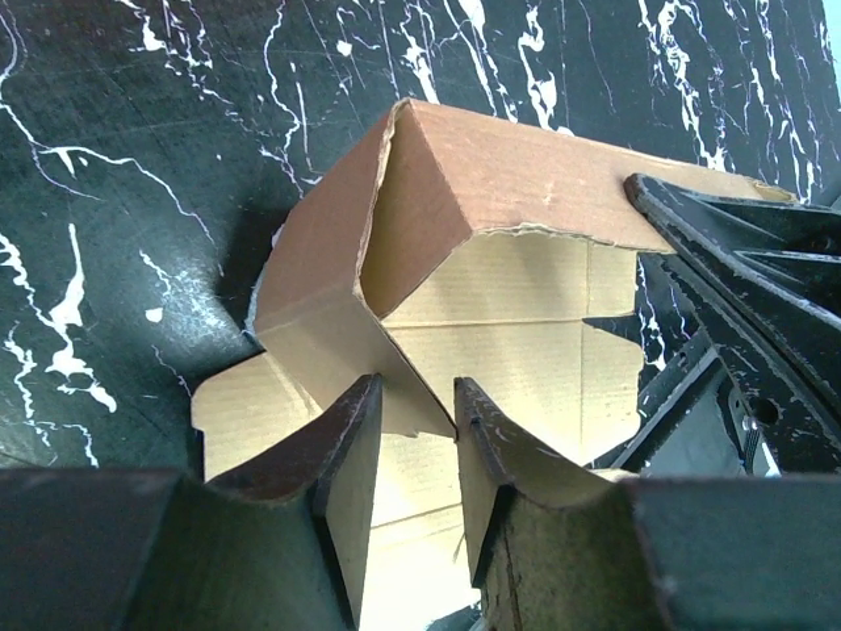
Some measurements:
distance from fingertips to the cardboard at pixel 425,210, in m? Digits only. 0.050
